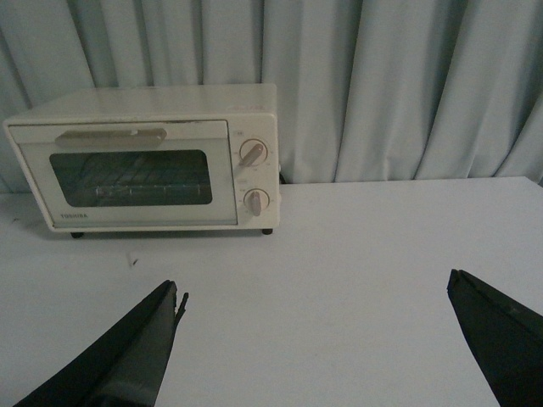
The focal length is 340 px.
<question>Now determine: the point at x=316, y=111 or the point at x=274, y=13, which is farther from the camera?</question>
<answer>That would be the point at x=316, y=111.</answer>
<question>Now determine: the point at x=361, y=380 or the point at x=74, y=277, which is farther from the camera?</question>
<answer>That would be the point at x=74, y=277.</answer>
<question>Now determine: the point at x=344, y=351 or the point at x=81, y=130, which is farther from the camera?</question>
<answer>That would be the point at x=81, y=130.</answer>
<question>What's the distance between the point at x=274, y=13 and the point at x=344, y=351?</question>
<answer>Around 0.473 metres, point to point.</answer>
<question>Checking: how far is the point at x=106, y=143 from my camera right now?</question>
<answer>0.423 metres.</answer>
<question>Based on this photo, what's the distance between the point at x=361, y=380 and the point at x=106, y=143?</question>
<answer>roughly 0.404 metres</answer>
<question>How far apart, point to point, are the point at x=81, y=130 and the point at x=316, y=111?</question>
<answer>My estimate is 0.367 metres.</answer>
